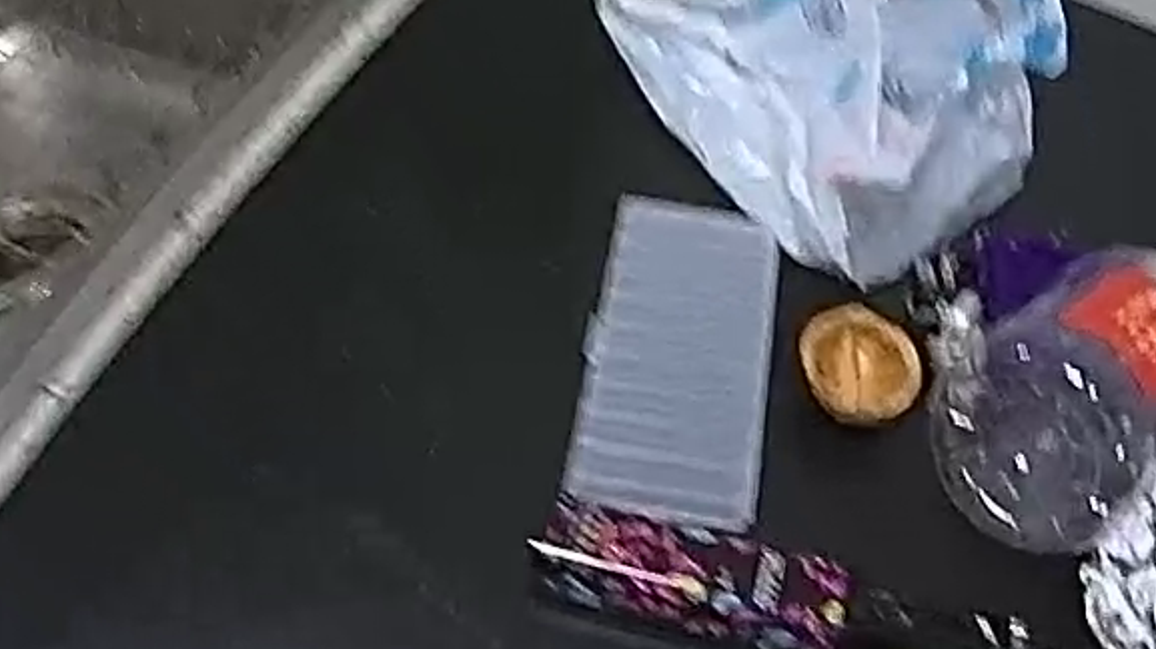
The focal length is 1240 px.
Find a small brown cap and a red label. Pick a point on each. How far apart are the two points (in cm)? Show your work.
Small brown cap: pixel (862, 363), depth ≈ 35.7 cm
Red label: pixel (1138, 329), depth ≈ 29.1 cm
Gap across the image ≈ 6.0 cm
Depth gap = 35.7 - 29.1 = 6.6 cm
Distance = sqrt(gap across the image^2 + depth gap^2) = sqrt(6.0^2 + 6.6^2) = 8.9 cm
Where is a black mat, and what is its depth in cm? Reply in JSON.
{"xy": [321, 493], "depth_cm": 32.8}
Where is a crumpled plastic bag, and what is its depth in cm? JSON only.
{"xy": [842, 73], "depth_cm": 37.7}
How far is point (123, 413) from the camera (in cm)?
33.7
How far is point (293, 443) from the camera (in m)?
0.337
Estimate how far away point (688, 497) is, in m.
0.330
